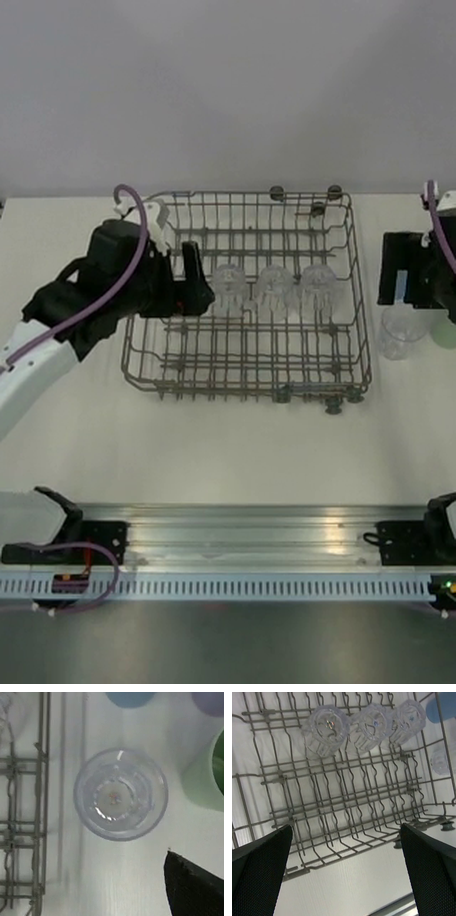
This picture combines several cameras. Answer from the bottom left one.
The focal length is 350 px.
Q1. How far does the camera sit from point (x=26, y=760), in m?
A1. It's 0.393 meters away.

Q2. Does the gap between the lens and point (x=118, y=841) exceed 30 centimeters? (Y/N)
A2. Y

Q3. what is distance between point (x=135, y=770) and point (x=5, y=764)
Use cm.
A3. My estimate is 14.9 centimeters.

